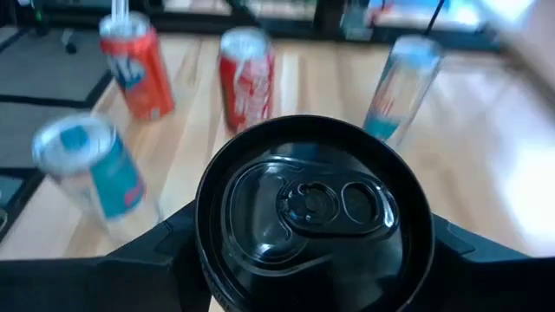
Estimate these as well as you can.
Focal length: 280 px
Tip to tip, the orange can at column 130, row 44 measures about 125 millimeters.
The orange can at column 130, row 44 measures 59 millimeters across.
Ranking the Coca-Cola can at column 247, row 56 and the black can at column 315, row 232 by depth, the farther comes out as the Coca-Cola can.
